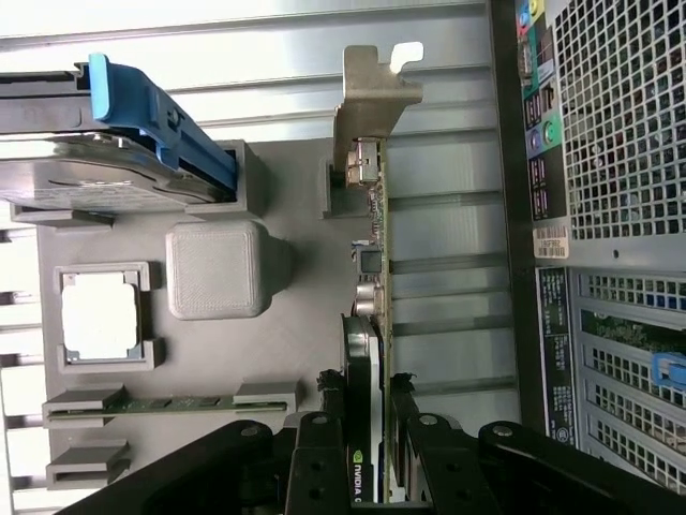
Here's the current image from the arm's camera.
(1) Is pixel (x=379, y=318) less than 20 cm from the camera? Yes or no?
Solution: yes
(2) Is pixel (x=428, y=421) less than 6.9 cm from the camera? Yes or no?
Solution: no
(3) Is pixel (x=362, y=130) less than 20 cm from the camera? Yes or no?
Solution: yes
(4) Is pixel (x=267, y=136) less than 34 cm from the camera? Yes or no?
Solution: yes
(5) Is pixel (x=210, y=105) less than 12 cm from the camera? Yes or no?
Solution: no
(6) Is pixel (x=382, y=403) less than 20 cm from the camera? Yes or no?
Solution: yes
